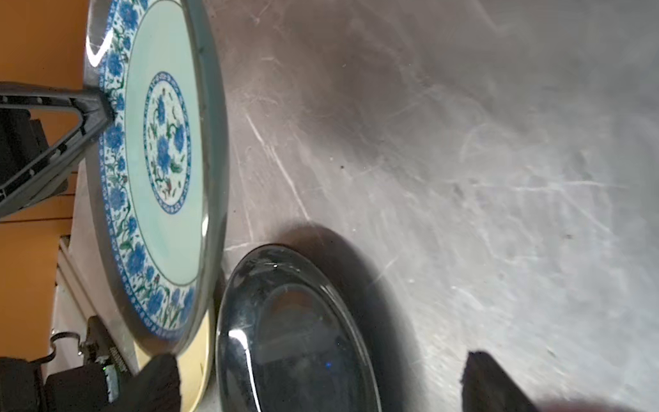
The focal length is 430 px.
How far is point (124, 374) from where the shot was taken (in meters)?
0.505

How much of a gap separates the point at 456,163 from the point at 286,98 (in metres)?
0.131

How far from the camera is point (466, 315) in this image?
20.1 centimetres

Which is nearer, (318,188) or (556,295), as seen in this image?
(556,295)

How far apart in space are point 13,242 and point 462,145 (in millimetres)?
735

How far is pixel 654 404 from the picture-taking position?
0.510 ft

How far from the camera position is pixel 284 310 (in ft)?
0.954

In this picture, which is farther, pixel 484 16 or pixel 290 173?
pixel 290 173

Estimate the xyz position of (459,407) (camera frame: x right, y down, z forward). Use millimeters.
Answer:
(57, 80, 208)

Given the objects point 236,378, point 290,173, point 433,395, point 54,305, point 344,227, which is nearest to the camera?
point 433,395

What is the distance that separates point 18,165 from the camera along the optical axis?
0.221m

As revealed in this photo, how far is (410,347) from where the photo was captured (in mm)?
225

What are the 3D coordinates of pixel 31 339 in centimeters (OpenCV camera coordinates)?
(-49.4, 20.0, 74.5)

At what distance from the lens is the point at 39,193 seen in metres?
0.226

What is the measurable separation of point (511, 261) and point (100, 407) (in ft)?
1.532

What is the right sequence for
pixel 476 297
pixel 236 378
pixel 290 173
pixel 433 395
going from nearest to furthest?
pixel 476 297, pixel 433 395, pixel 290 173, pixel 236 378

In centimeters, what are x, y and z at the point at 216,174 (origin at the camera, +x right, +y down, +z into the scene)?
(-3.1, -0.9, 11.9)

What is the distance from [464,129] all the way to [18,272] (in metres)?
0.757

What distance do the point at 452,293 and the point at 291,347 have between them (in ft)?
0.408

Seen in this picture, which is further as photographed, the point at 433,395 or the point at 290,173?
the point at 290,173

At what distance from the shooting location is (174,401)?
0.100 m

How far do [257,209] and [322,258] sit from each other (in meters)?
0.072

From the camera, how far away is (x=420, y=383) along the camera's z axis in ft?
0.729
